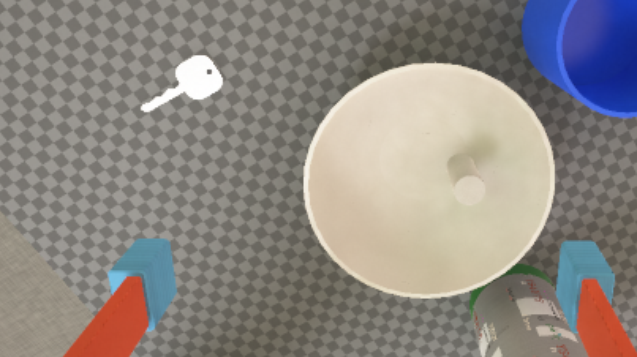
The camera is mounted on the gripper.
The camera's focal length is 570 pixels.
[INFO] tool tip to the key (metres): 0.270
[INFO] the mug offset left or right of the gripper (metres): 0.159 to the right
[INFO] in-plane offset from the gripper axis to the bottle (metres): 0.089 to the right and 0.148 down
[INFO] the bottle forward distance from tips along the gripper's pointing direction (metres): 0.144
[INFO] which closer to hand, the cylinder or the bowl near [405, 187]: cylinder
